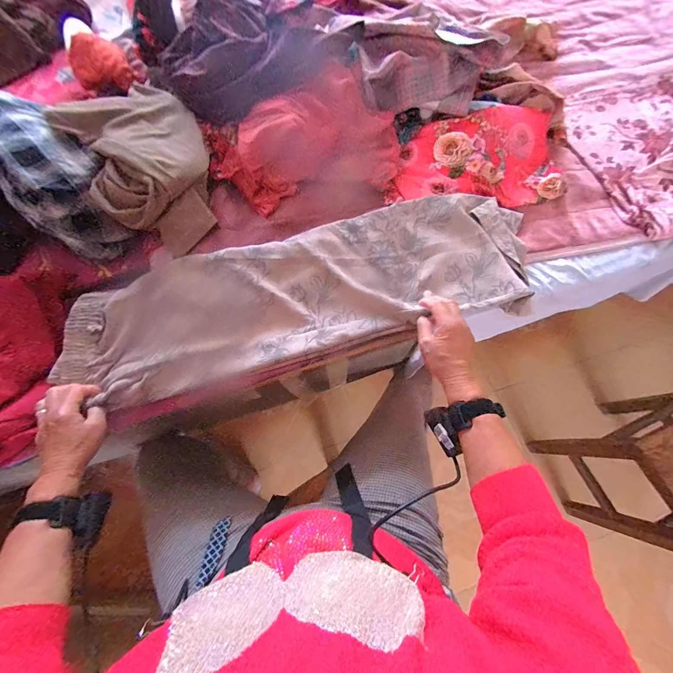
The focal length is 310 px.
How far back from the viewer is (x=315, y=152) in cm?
59.2

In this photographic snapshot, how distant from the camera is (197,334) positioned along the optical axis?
1.695ft

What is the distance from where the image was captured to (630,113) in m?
0.69

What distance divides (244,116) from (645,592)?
1.61 m

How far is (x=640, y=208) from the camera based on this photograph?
577 mm

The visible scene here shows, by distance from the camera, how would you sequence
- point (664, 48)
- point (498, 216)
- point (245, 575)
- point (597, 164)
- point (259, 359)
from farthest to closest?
point (664, 48), point (597, 164), point (498, 216), point (259, 359), point (245, 575)

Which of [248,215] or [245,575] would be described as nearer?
[245,575]

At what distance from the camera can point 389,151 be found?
0.59 meters

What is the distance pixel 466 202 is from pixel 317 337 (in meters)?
0.37

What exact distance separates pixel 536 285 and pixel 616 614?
107.5cm

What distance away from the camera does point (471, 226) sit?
558mm

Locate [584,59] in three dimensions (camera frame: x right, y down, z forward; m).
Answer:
(0.612, -0.683, 0.757)

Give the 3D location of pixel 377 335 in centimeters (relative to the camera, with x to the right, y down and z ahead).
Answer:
(6.9, -0.2, 51.5)

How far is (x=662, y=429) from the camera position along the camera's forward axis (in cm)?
69.0

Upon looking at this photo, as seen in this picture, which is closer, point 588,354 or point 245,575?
point 245,575

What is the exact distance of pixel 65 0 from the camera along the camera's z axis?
2.664 ft

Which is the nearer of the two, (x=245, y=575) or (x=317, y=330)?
(x=245, y=575)

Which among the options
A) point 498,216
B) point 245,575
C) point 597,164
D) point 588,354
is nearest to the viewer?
point 245,575

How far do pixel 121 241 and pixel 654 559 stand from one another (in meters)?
1.60

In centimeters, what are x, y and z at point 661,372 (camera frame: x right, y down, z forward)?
(143.5, 16.0, 135.6)

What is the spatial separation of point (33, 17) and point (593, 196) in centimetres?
136.6

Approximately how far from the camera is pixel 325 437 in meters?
1.04

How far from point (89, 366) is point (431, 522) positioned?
606 millimetres
